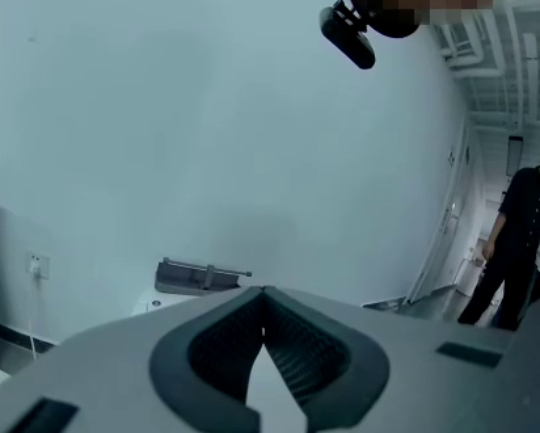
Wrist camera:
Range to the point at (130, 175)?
about 433 mm

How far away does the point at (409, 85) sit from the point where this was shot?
about 870 mm

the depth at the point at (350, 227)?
about 898 mm

